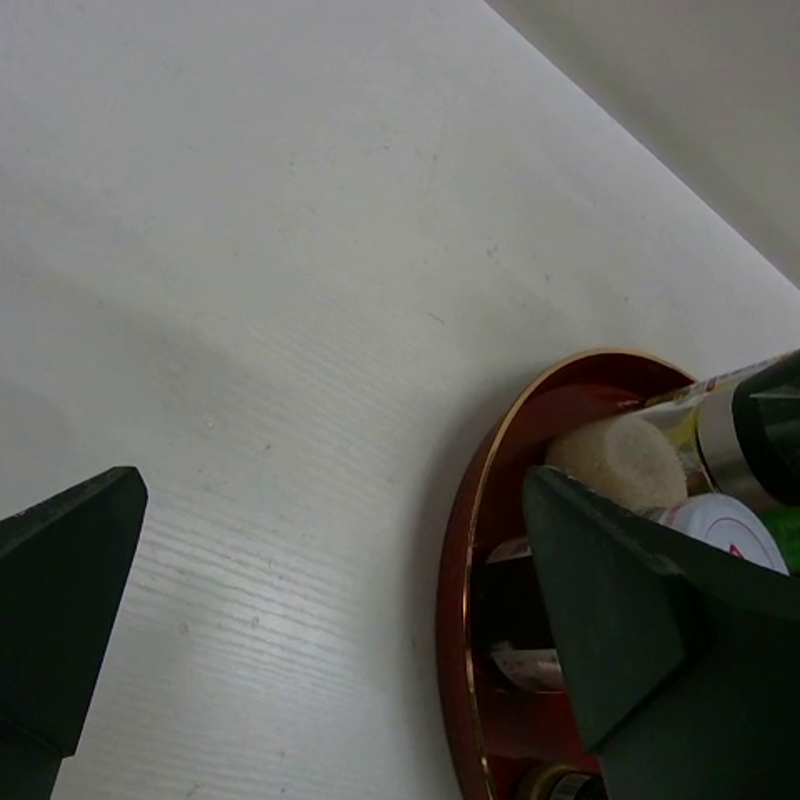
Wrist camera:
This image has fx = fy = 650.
Measured from the fingertips, the round red tray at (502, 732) is 6.4 inches away.
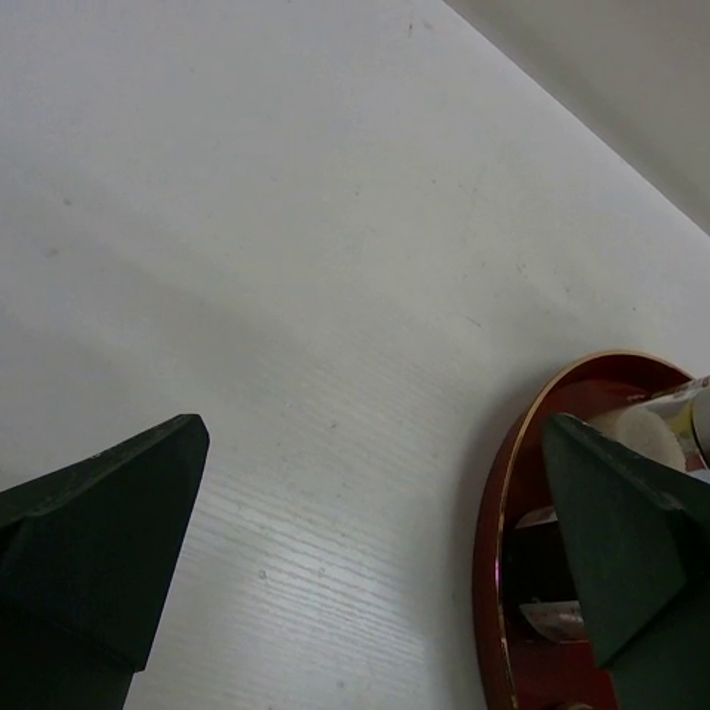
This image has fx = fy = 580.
Measured from the fingertips, the round red tray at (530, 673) is 7.1 inches away.
